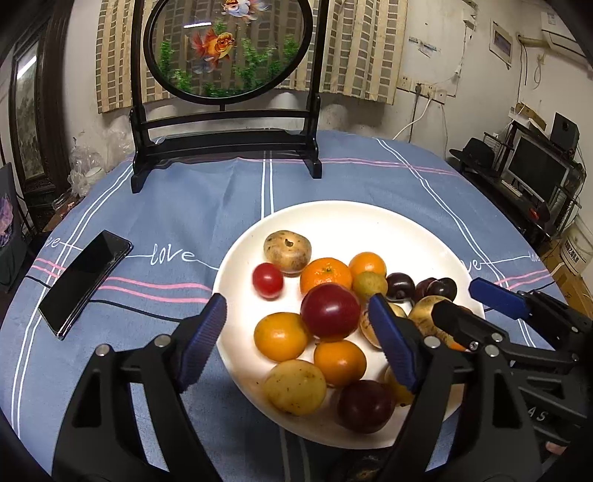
Measured from the camera, the brown spotted fruit located at (287, 250) is 8.1 in away.
Comparing how far the point at (453, 296) and the white plate located at (334, 223) are from the camera, the farther is the white plate located at (334, 223).
Relative to the camera, the round goldfish screen located at (225, 48) sits at a depth of 11.0 in.
The brown spotted fruit located at (287, 250) and the yellow-orange fruit located at (280, 337) are 3.4 in apart.
As far as I can tell, the small red tomato-like fruit located at (268, 279) is 7.3 in from the camera.
The big red fruit located at (329, 311) has a depth from the camera of 5.1 in.
Measured point to point, the small red tomato-like fruit located at (268, 279) and the white plate located at (334, 223) are 4.6 in apart.
